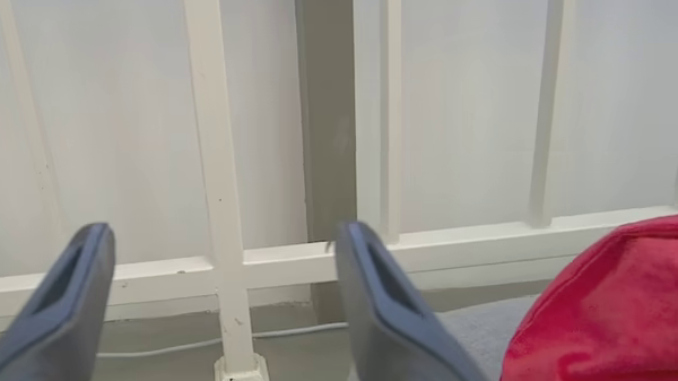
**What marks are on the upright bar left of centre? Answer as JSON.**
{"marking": "small dark chips or specks"}

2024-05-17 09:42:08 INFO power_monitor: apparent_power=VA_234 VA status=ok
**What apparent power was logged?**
The logged apparent power was VA_234 VA.

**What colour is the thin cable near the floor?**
The thin cable is white.

**Please report the distance between the lens and pixel (79, 17). (in inches) A rough figure will do.**
30

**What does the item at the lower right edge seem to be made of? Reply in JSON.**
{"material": "fabric"}

**Give me the depth of pixel (381, 19). (in inches) A rough figure will do.**
25

**I'd like the distance from the camera to the white railing at (205, 72). (in inches) A rough figure will do.**
24

